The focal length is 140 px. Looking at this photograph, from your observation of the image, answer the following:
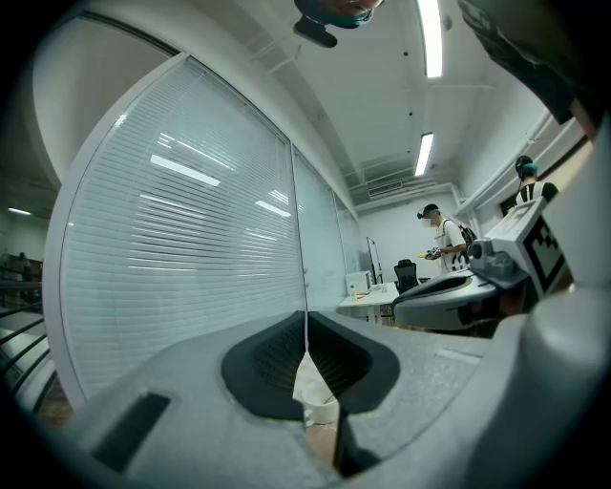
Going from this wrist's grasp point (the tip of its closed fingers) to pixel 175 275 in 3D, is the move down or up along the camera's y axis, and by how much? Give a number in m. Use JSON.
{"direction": "down", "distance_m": 0.048}

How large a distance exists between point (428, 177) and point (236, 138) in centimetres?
398.2

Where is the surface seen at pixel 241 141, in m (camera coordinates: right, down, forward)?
(-0.370, -0.572, 0.677)

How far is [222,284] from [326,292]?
0.950 m

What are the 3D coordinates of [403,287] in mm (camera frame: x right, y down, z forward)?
(2133, 984, 2745)

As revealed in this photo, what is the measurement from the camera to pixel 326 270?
4.431 ft

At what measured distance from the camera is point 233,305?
0.505 meters

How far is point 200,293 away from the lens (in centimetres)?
40.5

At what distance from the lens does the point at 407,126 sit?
1773 mm

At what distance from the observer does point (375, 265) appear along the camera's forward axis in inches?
110.82

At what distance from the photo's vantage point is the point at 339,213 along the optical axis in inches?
85.30

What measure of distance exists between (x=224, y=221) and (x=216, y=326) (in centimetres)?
40.6

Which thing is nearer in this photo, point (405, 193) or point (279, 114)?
point (279, 114)

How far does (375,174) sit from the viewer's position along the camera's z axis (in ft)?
10.129

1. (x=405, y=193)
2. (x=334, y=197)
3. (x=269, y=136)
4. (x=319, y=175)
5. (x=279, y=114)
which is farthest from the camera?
(x=405, y=193)

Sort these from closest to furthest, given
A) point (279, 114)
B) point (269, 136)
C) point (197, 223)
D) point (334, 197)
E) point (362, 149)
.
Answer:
point (197, 223) → point (269, 136) → point (279, 114) → point (334, 197) → point (362, 149)

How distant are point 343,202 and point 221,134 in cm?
228.7

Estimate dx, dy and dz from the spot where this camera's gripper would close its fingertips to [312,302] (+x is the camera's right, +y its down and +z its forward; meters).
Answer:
(0.038, 0.392, 0.910)

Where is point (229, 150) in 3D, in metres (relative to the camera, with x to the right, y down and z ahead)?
(-0.388, -0.466, 0.604)

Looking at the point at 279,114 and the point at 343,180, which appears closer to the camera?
the point at 279,114

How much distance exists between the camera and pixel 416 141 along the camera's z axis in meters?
2.043

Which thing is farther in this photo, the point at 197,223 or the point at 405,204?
the point at 405,204

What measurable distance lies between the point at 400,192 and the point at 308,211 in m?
2.984

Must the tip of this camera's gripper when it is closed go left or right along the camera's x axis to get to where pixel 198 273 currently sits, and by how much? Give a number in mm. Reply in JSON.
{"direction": "left", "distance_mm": 373}

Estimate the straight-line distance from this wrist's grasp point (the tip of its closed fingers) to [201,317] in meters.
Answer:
0.492

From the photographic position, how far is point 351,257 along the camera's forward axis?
2318 mm

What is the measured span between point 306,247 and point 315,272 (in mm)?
221
